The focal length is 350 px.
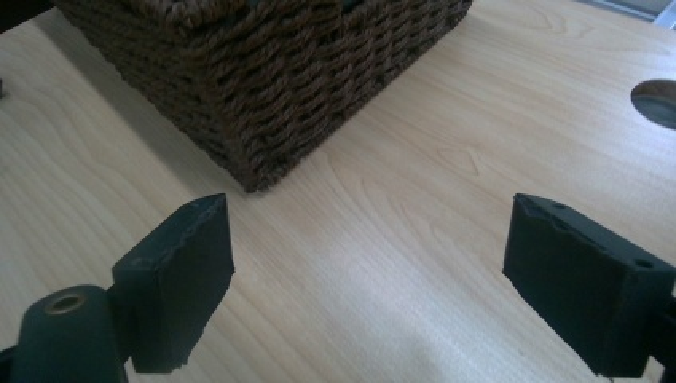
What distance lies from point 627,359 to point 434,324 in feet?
0.389

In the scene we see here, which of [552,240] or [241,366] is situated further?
[241,366]

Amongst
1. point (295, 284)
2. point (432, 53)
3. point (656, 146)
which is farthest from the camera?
point (432, 53)

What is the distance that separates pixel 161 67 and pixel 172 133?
9.3 centimetres

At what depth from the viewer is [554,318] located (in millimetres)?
78

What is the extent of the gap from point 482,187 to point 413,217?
49mm

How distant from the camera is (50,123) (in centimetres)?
28.7

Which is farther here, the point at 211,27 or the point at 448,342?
the point at 448,342

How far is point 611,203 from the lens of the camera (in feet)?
0.669

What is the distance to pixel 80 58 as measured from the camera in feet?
1.091

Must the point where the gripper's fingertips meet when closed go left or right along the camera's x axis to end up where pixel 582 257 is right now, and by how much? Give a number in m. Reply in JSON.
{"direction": "right", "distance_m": 0.041}

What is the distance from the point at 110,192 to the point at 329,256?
164mm

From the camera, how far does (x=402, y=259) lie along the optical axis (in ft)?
0.649

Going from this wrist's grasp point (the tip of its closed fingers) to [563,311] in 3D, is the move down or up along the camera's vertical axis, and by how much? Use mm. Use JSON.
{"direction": "down", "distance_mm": 20}

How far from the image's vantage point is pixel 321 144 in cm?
24.7

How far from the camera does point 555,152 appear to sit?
22.6cm

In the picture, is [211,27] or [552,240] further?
[211,27]

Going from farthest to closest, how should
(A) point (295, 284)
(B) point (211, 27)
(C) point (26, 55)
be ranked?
(C) point (26, 55) > (A) point (295, 284) > (B) point (211, 27)

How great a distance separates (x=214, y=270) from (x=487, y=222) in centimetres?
17.0

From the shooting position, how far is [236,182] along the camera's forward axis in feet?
0.777

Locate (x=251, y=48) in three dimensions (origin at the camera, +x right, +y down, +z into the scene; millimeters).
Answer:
(-39, -64, 156)

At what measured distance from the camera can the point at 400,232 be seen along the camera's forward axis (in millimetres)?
207

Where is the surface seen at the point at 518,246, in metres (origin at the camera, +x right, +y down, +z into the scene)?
(0.046, 0.014, 0.087)

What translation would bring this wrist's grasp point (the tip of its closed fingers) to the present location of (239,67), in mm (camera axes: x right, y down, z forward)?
(-54, -63, 47)

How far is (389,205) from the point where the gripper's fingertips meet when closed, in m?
0.107

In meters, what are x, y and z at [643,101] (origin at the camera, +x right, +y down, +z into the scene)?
(0.223, -0.065, 0.251)

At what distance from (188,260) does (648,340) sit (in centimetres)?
9.0
